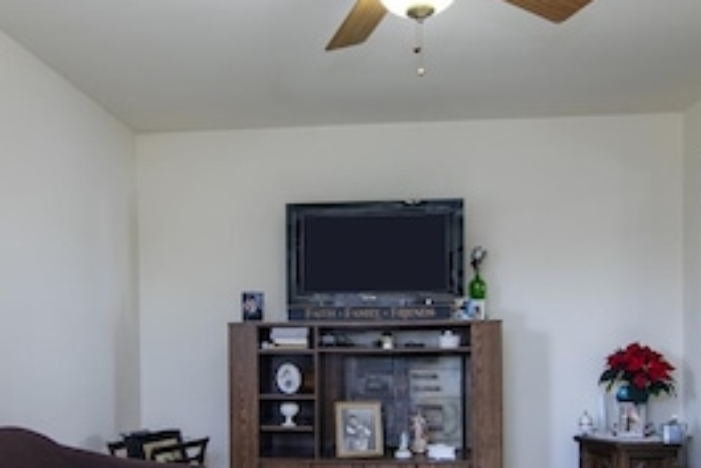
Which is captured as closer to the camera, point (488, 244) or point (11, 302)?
point (11, 302)

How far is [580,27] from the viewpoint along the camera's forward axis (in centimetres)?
335

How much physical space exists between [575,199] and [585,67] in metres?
1.05

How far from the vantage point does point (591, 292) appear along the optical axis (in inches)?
180

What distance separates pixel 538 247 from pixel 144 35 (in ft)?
8.68

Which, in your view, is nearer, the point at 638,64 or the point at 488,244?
the point at 638,64

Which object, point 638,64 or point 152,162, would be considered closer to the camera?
point 638,64

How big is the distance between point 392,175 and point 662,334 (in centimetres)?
193

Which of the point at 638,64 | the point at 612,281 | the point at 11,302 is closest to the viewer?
the point at 11,302

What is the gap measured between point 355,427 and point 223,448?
951mm

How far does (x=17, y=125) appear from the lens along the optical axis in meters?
3.29

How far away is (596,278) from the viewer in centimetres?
459

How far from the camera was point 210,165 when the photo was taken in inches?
190

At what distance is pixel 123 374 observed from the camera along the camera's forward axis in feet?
14.2

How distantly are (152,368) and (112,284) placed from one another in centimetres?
70

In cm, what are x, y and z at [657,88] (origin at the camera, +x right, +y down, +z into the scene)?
(166, -75, 423)

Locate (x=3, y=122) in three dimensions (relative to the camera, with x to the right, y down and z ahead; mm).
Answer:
(-1508, -462, 3178)

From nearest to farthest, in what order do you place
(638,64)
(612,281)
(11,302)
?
1. (11,302)
2. (638,64)
3. (612,281)

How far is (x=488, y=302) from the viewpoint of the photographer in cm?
459

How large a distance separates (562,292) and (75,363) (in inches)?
115

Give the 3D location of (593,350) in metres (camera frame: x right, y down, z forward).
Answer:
(1.50, 0.75, 4.52)

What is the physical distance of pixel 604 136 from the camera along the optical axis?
186 inches

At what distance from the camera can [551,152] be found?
4.72 metres
